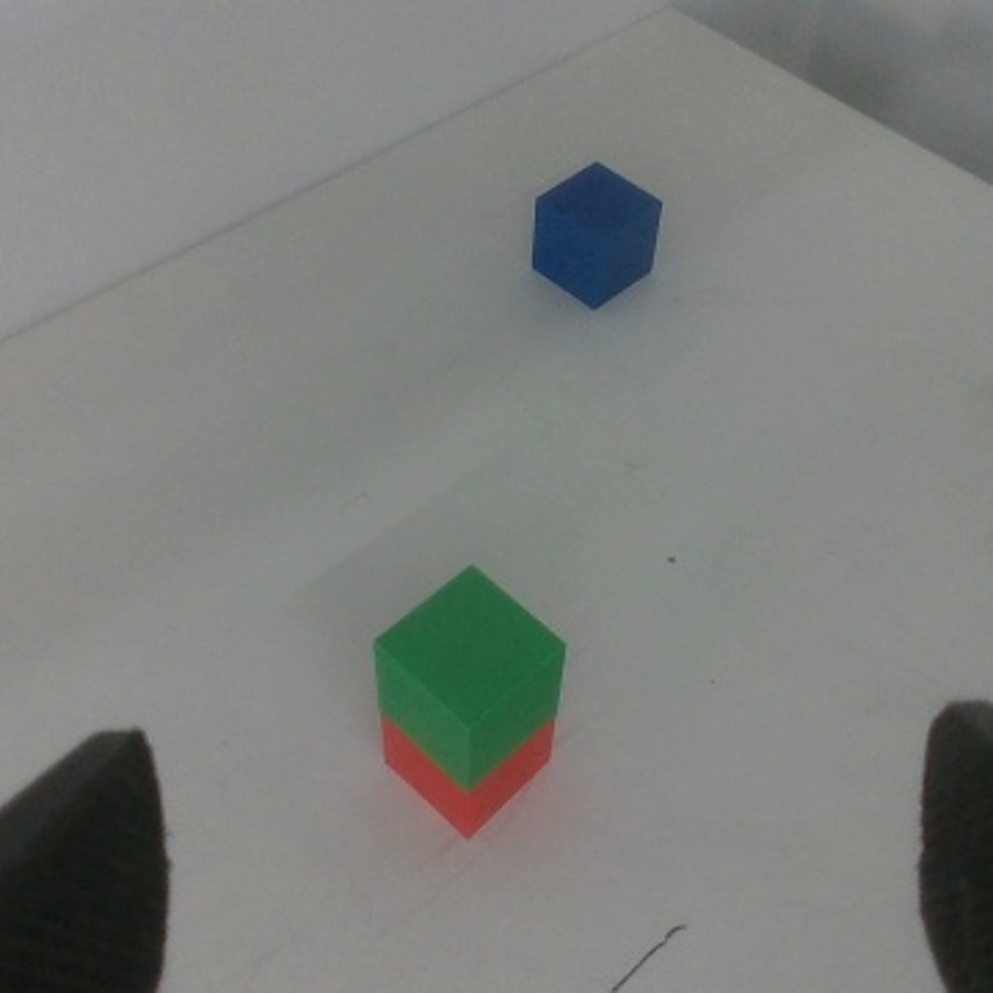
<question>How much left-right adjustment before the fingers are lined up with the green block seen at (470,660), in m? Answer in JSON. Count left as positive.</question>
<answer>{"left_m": 0.018}</answer>
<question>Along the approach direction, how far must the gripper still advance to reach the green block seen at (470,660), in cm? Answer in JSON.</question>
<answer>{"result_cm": 28.8}</answer>
